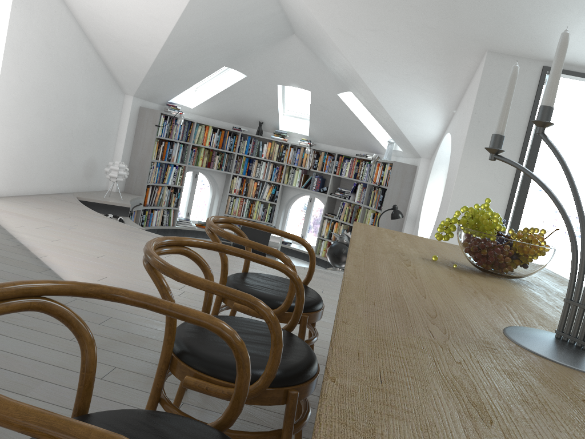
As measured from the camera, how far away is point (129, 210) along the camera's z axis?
697 centimetres

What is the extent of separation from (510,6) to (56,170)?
5.36m

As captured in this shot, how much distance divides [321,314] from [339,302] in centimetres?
121

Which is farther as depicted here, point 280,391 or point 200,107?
point 200,107

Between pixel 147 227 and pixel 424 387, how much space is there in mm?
8018

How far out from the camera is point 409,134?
259 inches

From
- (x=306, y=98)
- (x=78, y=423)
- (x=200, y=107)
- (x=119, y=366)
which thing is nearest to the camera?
(x=78, y=423)

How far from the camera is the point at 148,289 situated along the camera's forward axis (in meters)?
3.42

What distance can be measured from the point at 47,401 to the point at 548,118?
189cm

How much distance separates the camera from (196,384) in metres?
1.33

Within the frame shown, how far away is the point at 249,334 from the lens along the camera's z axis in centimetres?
161

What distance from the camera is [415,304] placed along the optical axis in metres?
1.16

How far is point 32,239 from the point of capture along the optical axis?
4.04 metres

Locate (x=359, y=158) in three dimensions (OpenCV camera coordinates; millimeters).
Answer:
(1187, -814, 9034)

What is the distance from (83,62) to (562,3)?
210 inches

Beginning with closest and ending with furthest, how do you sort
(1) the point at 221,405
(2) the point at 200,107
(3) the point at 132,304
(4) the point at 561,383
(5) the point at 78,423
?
(5) the point at 78,423
(4) the point at 561,383
(3) the point at 132,304
(1) the point at 221,405
(2) the point at 200,107

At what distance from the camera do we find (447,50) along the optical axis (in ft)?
16.1

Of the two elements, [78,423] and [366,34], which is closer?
[78,423]

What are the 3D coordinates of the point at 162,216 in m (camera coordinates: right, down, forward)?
(-2.22, 0.21, 8.66)

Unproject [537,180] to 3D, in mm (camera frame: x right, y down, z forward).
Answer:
(559, -54, 1153)

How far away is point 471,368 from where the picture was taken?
0.81m

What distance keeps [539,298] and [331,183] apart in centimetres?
747

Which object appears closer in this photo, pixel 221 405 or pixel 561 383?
pixel 561 383
